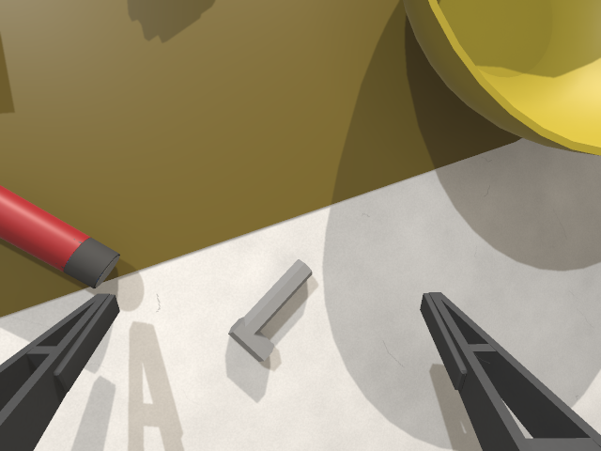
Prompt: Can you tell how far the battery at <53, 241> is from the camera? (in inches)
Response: 4.7 inches

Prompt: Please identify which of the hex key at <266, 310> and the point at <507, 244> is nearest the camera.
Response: the hex key at <266, 310>

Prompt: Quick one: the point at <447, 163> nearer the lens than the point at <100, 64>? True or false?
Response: false

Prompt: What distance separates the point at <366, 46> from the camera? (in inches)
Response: 6.5 inches

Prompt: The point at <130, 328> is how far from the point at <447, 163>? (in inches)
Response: 6.1 inches

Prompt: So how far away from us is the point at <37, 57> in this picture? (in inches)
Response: 5.1 inches

